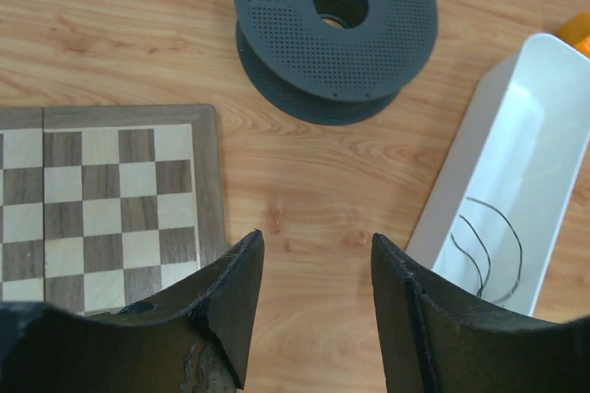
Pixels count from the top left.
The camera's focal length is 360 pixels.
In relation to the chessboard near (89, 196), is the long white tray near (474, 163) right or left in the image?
right
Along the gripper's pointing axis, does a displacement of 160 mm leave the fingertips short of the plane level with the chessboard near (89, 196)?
no
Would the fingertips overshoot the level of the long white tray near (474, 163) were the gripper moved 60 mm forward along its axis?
no
